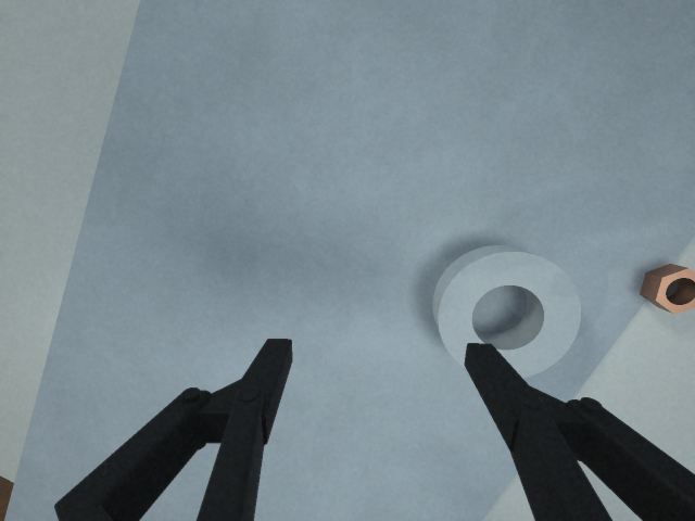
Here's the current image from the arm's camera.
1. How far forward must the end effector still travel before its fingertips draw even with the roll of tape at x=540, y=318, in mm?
Around 38 mm to go.
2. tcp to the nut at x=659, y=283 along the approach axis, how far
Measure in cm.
About 4.1 cm.
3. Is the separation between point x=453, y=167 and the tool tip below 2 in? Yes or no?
No
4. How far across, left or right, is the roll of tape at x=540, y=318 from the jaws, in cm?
Maybe 7.9 cm right.
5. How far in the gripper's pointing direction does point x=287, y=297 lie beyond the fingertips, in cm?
Around 6.6 cm forward.
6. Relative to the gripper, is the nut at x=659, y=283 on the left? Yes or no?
No
